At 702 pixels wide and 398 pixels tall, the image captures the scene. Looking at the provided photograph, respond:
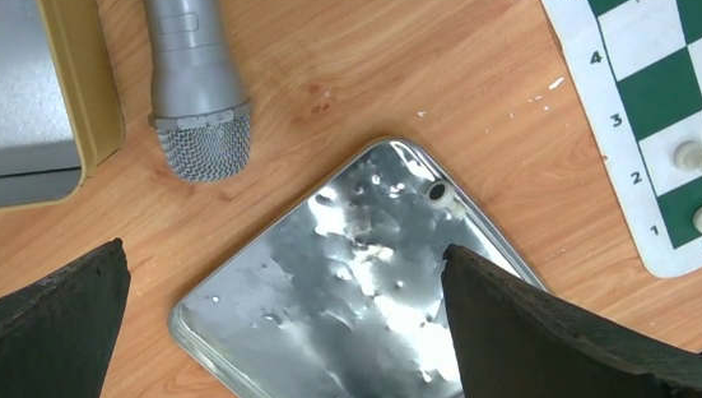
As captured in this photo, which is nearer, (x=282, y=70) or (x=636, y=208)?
(x=282, y=70)

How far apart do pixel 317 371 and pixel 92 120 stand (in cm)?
21.1

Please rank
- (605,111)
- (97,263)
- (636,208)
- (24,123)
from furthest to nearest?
(636,208) > (605,111) > (24,123) > (97,263)

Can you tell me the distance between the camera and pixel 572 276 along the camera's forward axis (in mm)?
345

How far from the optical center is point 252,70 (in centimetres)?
27.8

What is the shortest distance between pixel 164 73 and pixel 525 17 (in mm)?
177

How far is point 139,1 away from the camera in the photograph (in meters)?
0.26

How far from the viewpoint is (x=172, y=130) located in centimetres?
24.1

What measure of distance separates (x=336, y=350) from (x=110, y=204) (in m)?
0.17

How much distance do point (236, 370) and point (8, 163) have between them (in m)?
0.19

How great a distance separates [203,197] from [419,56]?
0.14 meters

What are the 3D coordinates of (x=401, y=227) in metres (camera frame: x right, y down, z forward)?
(0.028, 0.016, 0.318)

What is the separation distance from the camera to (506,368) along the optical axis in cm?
11.1

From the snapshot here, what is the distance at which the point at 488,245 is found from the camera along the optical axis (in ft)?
1.08

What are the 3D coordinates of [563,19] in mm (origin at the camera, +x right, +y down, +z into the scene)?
(104, -88, 282)

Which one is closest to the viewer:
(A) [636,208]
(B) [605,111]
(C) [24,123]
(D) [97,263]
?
(D) [97,263]

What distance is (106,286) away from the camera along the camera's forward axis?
12.5 centimetres

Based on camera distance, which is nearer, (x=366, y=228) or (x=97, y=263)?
(x=97, y=263)

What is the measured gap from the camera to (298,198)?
0.31 m

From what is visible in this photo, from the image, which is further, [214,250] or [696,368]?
[214,250]

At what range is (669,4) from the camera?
284 millimetres

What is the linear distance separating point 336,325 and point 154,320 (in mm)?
113

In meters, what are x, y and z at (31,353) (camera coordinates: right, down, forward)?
(-0.054, 0.026, 0.087)
